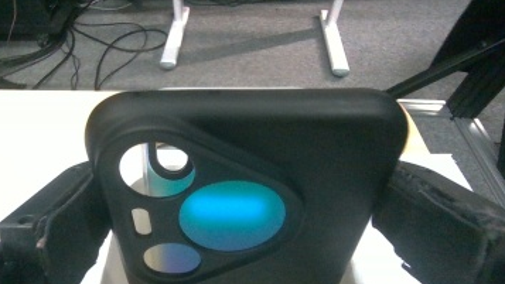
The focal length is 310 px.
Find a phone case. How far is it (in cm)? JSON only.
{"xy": [245, 221], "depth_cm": 8.4}
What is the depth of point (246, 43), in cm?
147.6
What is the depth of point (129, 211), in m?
0.083
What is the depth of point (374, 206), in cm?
8.3
